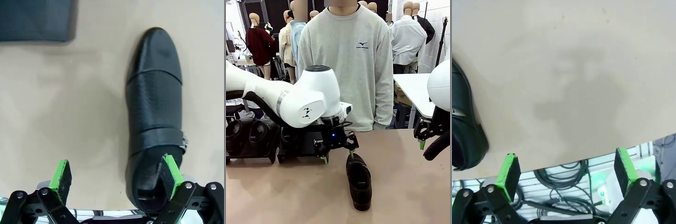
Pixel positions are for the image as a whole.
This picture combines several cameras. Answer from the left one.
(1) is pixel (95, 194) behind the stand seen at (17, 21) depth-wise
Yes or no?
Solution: Yes.
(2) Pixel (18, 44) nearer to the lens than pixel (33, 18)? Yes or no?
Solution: No.
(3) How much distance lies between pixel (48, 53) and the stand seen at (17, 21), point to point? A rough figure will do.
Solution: 3 inches.
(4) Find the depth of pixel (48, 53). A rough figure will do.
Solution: 9 inches.
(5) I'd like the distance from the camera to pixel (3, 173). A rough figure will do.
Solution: 10 inches.
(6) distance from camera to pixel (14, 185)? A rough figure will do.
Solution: 11 inches.
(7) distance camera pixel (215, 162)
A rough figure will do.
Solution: 12 inches.
